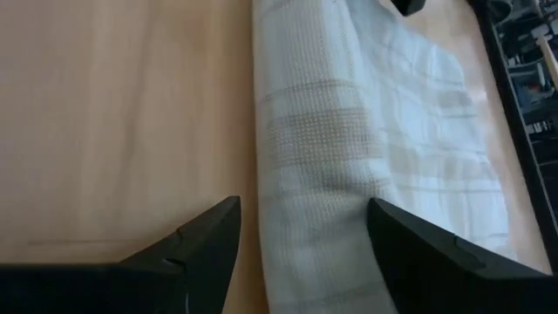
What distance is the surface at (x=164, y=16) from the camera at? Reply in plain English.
It's roughly 125mm from the lens.
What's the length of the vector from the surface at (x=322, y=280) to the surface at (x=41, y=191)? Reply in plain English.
~97mm
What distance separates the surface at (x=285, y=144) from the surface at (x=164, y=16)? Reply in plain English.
79mm
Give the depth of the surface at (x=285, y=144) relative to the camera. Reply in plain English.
I'd estimate 118mm.
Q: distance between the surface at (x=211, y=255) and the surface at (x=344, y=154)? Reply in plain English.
Around 64mm.
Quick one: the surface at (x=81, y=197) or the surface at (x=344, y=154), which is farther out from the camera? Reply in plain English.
My answer is the surface at (x=344, y=154).
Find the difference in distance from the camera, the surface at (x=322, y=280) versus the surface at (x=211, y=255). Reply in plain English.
The surface at (x=322, y=280) is farther by 34mm.
